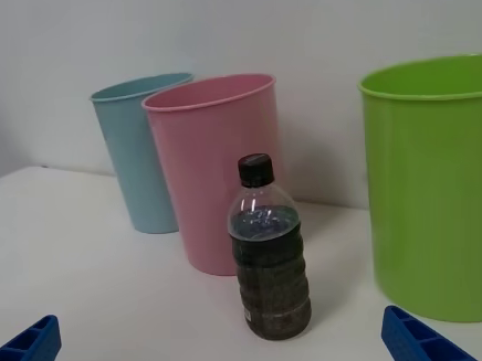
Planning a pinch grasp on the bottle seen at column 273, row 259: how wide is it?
0.066 meters
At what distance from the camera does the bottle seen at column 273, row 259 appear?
0.392 meters
